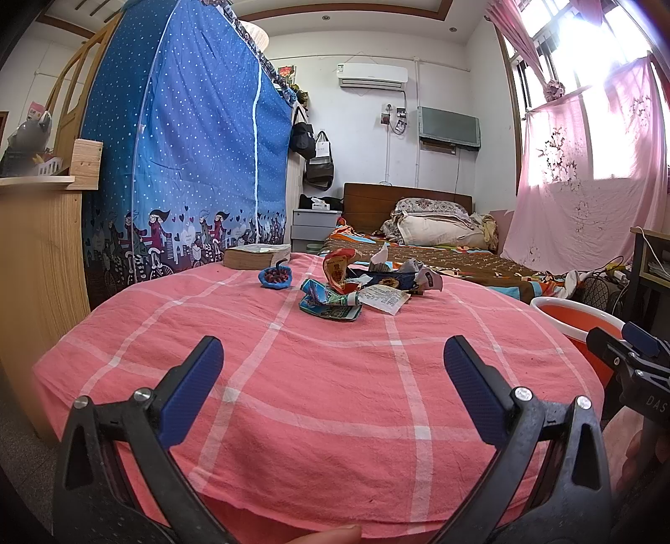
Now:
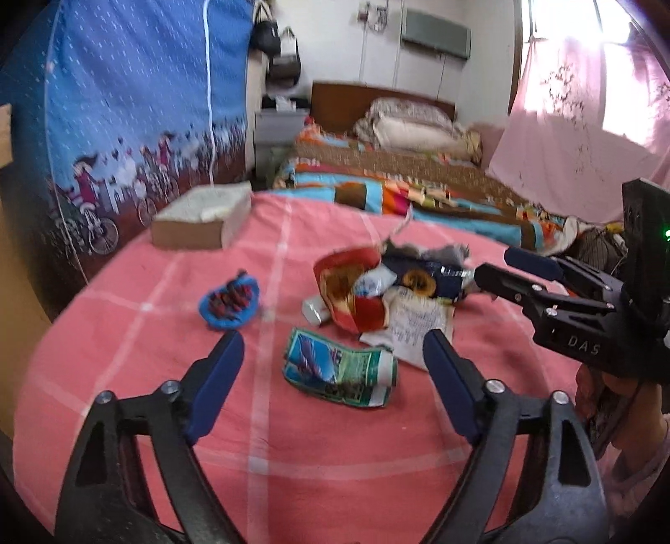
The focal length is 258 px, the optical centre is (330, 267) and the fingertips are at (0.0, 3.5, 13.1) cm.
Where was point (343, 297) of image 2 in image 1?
[338, 280]
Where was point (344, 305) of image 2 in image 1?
[338, 285]
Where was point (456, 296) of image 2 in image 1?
[411, 288]
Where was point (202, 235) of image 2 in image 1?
[258, 262]
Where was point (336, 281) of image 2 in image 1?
[332, 266]
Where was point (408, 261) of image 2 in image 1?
[383, 274]
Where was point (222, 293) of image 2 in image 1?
[273, 270]
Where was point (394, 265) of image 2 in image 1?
[373, 275]
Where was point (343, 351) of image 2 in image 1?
[332, 293]
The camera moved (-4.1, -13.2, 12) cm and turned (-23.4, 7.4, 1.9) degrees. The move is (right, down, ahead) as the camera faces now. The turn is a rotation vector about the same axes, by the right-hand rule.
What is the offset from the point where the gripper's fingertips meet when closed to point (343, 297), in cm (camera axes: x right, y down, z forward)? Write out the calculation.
Match in image 1: (338, 280)
Lens distortion: small
Without the rotation = (338, 280) rotated by (23.4, -7.4, -1.9) degrees = (302, 170)
Shift in y = 170 - 297 = -127 px
Pixels from centre = 170 - 267 = -97 px
Depth = (focal length × move down - pixels from centre × move ahead) / shift = (258 × (-13.2) - (-97) × 12) / (-127) = (-3405.6 - (-1164)) / (-127) = -2241.6 / (-127) = 17.7 cm
Right of the camera = (x - centre x) × depth / focal length = (343 - 330) × 17.7 / 258 = 0.9 cm
Down from the camera = (y - centre y) × depth / focal length = (297 - 267) × 17.7 / 258 = 2.1 cm
From the fingertips = (right, down, depth) - fingertips = (0.9, 2.1, 17.7) - (0.0, 3.5, 13.1) = (0.9, -1.4, 4.6) cm
Between the fingers? no
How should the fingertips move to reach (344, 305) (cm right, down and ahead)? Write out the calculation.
Match in image 1: (338, 285)
Lens distortion: small
Without the rotation = (338, 285) rotated by (23.4, -7.4, -1.9) degrees = (302, 176)
Shift in y = 176 - 305 = -129 px
Pixels from centre = 176 - 267 = -91 px
Depth = (focal length × move down - pixels from centre × move ahead) / shift = (258 × (-13.2) - (-91) × 12) / (-129) = (-3405.6 - (-1092)) / (-129) = -2313.6 / (-129) = 17.9 cm
Right of the camera = (x - centre x) × depth / focal length = (344 - 330) × 17.9 / 258 = 1.0 cm
Down from the camera = (y - centre y) × depth / focal length = (305 - 267) × 17.9 / 258 = 2.6 cm
From the fingertips = (right, down, depth) - fingertips = (1.0, 2.6, 17.9) - (0.0, 3.5, 13.1) = (1.0, -0.9, 4.8) cm
Between the fingers? no
